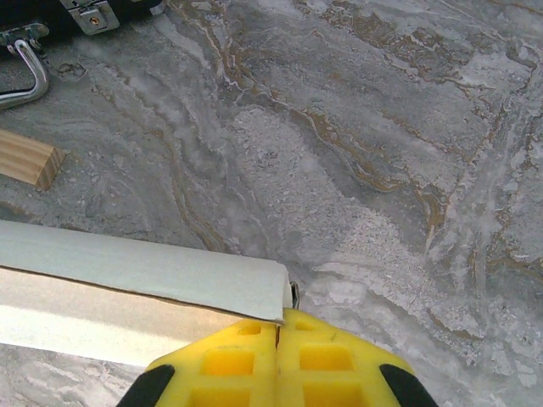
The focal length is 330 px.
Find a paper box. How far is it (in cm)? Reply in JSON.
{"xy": [129, 301], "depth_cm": 8.8}
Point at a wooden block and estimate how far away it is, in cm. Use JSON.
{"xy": [30, 161], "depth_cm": 22.4}
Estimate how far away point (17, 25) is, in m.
0.223
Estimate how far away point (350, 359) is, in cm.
6.7
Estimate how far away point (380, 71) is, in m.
0.256
